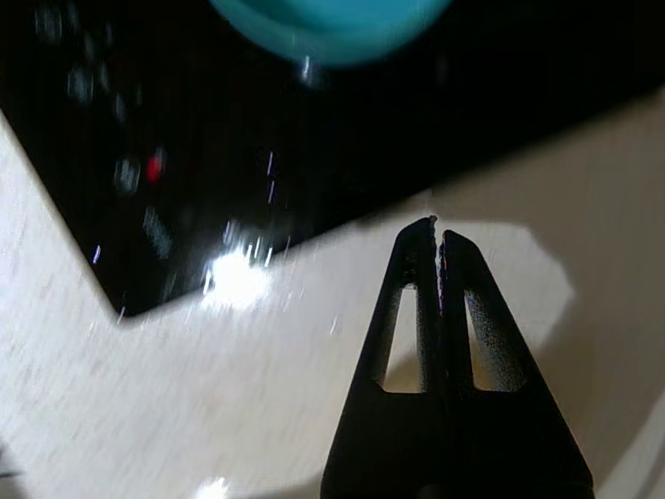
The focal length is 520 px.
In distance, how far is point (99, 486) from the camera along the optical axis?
0.31 metres

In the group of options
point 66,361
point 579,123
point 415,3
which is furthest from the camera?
point 66,361

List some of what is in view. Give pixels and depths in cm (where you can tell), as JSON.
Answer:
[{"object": "light blue bowl", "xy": [330, 9]}, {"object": "black cooktop", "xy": [231, 144], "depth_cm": 26.2}]

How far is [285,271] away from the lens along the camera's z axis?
277 millimetres

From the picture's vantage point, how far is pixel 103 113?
10.42 inches

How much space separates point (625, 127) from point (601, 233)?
0.180 feet

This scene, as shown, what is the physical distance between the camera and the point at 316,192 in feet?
0.86

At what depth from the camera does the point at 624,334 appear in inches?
10.59

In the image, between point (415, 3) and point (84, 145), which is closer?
point (415, 3)

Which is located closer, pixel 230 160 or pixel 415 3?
pixel 415 3

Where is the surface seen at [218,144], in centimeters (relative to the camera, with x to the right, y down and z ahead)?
(-5.5, -5.2, 26.3)

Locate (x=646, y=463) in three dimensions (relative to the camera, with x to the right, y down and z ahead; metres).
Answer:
(0.186, 0.127, 0.283)

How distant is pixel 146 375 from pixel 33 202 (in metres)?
0.11

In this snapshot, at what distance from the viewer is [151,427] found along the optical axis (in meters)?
0.30

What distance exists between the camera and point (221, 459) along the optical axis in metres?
0.30

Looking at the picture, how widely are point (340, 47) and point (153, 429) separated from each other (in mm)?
231

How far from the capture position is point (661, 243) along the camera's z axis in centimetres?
25.8

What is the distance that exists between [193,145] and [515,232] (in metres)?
0.17
